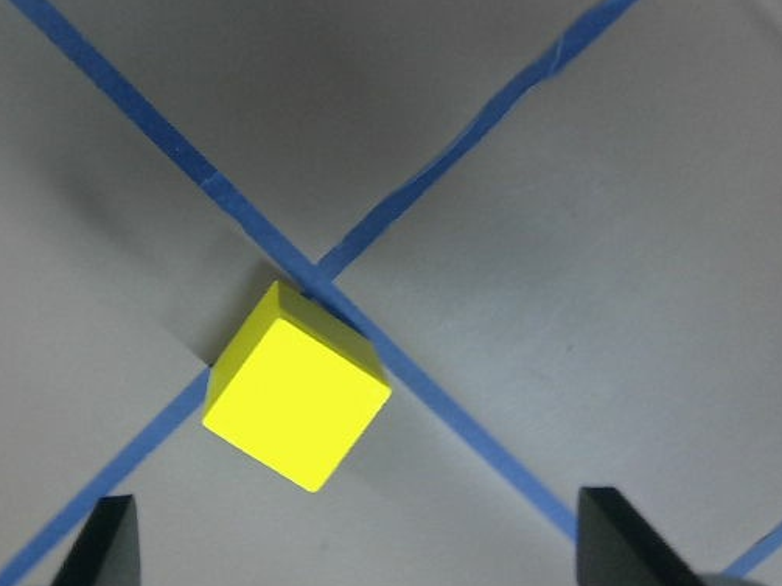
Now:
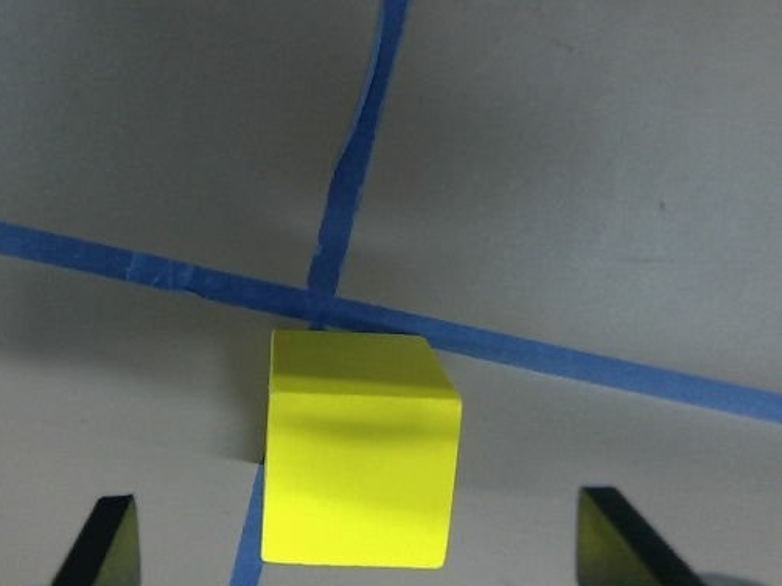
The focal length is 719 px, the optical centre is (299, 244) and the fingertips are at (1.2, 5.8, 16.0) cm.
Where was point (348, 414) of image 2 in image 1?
[317, 359]
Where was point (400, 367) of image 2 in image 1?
[356, 351]
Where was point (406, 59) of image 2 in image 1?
[472, 159]
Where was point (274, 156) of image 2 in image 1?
[350, 166]
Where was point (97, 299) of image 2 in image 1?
[171, 187]
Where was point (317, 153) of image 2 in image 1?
[380, 180]
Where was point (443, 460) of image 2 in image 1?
[355, 425]
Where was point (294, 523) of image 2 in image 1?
[239, 409]
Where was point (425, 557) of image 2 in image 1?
[306, 480]
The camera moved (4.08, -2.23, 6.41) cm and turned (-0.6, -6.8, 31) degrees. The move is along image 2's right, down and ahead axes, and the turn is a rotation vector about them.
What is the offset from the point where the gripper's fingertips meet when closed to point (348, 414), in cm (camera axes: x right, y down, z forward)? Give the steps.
Match in image 1: (317, 359)
Lens distortion: small
With the camera's turn undone = (317, 359) rotated by (0.6, 6.8, -31) degrees = (455, 304)
Shift in y = 304 - 414 = -110 px
Pixels from centre = 304 - 244 = 60 px
Depth = (focal length · move down - pixels from centre · move ahead) / shift = (719 · (-2.23) - 60 · 6.41) / (-110) = (-1603.37 - 384.6) / (-110) = -1987.97 / (-110) = 18.1 cm
Right of the camera = (x - centre x) · depth / focal length = (348 - 299) · 18.1 / 719 = 1.2 cm
Down from the camera = (y - centre y) · depth / focal length = (414 - 244) · 18.1 / 719 = 4.3 cm
Offset = (right, down, depth) - fingertips = (1.2, 4.3, 18.1) - (1.2, 5.8, 16.0) = (0.0, -1.5, 2.1) cm
Between the fingers? no
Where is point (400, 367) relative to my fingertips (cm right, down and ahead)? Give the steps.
Match in image 1: (356, 351)
Lens distortion: small
With the camera's turn undone = (356, 351) rotated by (0.6, 6.8, -31) degrees = (485, 277)
Shift in y = 277 - 367 = -90 px
Pixels from centre = 277 - 244 = 33 px
Depth = (focal length · move down - pixels from centre · move ahead) / shift = (719 · (-2.23) - 33 · 6.41) / (-90) = (-1603.37 - 211.53) / (-90) = -1814.9 / (-90) = 20.2 cm
Right of the camera = (x - centre x) · depth / focal length = (400 - 299) · 20.2 / 719 = 2.8 cm
Down from the camera = (y - centre y) · depth / focal length = (367 - 244) · 20.2 / 719 = 3.5 cm
Offset = (right, down, depth) - fingertips = (2.8, 3.5, 20.2) - (1.2, 5.8, 16.0) = (1.6, -2.3, 4.2) cm
Between the fingers? no
